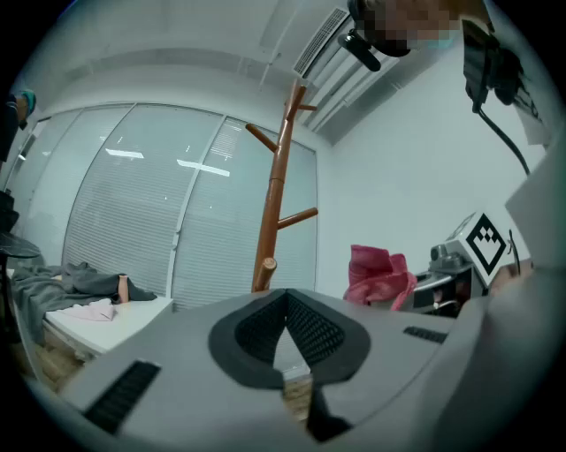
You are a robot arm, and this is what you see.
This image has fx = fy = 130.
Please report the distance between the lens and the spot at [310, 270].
Approximately 98.7 cm.
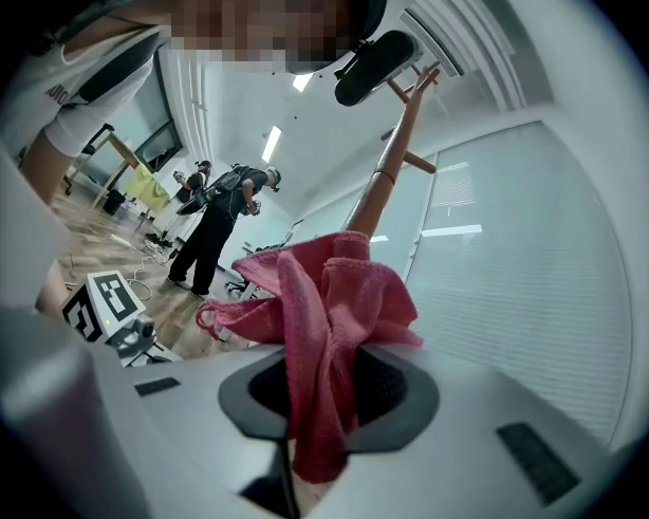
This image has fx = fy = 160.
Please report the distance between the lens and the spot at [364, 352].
Approximately 7.7 cm.
